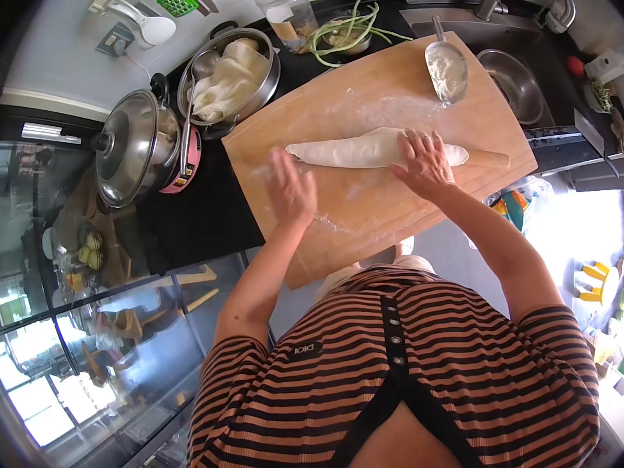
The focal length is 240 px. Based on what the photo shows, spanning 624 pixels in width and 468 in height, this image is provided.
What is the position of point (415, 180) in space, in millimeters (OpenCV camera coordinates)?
(179, -94, 388)

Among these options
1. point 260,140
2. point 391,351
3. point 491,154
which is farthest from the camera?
point 260,140

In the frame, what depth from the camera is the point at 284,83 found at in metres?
0.53

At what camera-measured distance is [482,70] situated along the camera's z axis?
0.35 metres

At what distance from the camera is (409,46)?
0.39m

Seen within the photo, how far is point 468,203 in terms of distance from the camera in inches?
12.05

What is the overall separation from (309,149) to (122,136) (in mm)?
394

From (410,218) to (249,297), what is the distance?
330 mm

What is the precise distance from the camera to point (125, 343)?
118.3 centimetres

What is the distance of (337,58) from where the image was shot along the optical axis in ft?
1.46

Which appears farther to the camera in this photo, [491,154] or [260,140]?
[260,140]

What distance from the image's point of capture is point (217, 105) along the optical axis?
18.15 inches

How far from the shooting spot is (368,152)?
16.22 inches

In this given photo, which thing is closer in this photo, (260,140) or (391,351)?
(391,351)

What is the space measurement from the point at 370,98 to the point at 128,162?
1.733 feet

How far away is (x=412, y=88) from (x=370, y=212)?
28.9 centimetres

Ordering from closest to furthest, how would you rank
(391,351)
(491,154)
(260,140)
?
1. (391,351)
2. (491,154)
3. (260,140)

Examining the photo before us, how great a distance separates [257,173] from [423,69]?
17.02 inches

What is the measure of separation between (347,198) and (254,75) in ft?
1.16

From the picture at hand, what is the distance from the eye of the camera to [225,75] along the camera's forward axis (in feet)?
1.54

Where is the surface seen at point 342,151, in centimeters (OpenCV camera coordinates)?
(5.5, -15.2, 42.2)

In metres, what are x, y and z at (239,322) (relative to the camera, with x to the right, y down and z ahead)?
(-0.104, 0.126, 0.318)
